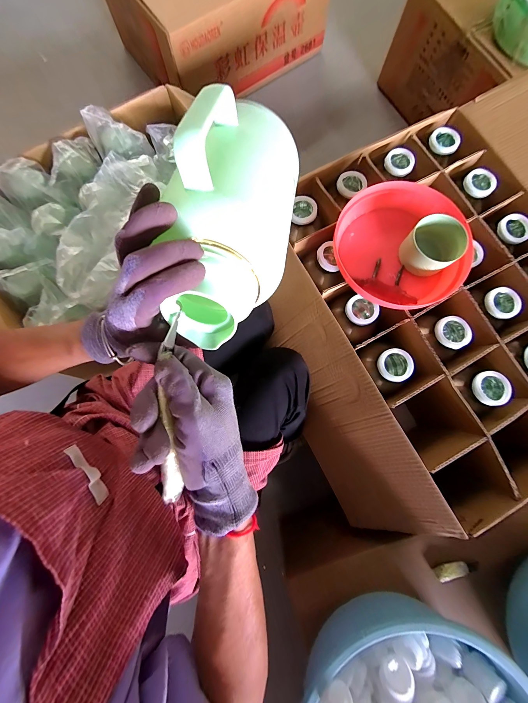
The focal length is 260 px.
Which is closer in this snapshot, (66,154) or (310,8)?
(66,154)

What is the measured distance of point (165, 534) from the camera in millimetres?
275

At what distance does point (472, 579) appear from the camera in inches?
21.75

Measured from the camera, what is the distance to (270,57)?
1.008 meters

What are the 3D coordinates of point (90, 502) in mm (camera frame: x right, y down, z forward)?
(-161, 141, 240)

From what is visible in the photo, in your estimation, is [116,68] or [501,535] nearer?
[501,535]

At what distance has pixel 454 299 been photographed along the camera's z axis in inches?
19.44

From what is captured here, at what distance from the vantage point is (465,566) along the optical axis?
55.1 cm

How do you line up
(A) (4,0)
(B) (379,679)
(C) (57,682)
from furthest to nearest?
(A) (4,0) > (B) (379,679) > (C) (57,682)

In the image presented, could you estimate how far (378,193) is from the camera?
48.0cm

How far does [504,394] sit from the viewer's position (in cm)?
44.4

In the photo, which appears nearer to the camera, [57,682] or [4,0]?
[57,682]

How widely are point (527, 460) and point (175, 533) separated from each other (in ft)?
2.096

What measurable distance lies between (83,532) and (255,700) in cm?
22.0

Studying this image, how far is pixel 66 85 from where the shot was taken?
1.213 m

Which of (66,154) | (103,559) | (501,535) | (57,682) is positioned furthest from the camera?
(66,154)

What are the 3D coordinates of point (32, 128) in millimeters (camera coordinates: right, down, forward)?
(-1080, -1040, 1203)

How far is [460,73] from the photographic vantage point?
0.840 meters

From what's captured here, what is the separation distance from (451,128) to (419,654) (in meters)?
0.993

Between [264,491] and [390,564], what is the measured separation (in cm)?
34.1

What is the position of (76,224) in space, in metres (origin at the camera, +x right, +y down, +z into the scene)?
(-0.438, -0.297, 0.604)

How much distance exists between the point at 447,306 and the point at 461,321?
48mm
